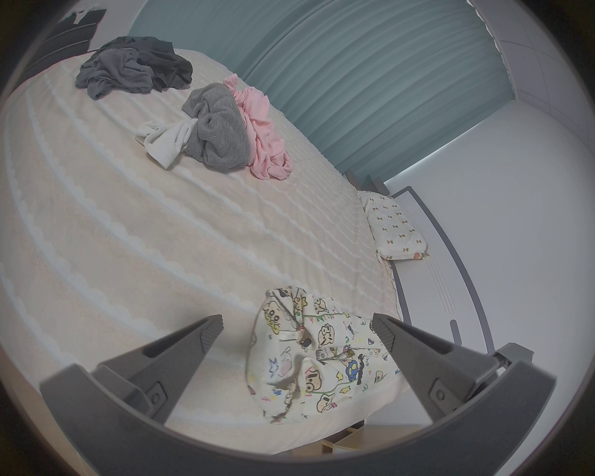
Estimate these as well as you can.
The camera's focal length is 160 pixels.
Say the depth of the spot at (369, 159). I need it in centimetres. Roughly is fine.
146 centimetres
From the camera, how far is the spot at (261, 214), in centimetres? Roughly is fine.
33 centimetres
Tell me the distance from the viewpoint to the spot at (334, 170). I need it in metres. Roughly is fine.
1.14 metres
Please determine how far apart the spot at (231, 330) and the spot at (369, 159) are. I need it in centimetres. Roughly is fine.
179 centimetres
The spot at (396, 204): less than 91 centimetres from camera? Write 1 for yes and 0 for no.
0
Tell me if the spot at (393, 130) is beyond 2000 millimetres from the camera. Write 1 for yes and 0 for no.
0
